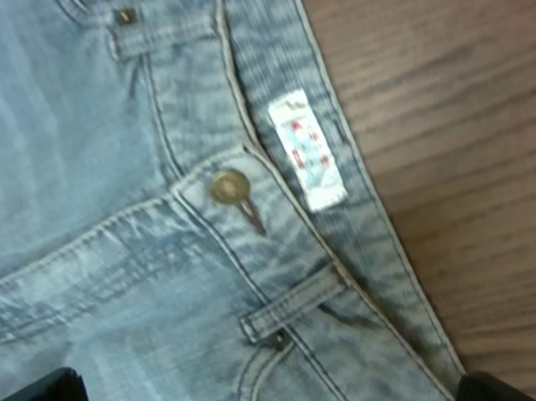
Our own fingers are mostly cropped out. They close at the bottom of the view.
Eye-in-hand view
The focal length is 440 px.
Question: Sideways distance, fingertips to the button @ (229, 186)?
Answer: 0.020 meters left

Question: Can you tell how far the button @ (229, 186) is from the camera?
Answer: 0.207 meters

Question: Teleop check: in the wrist view, should I jog up or down to line up with the button @ (229, 186), and how far?
Answer: 0.005 meters up

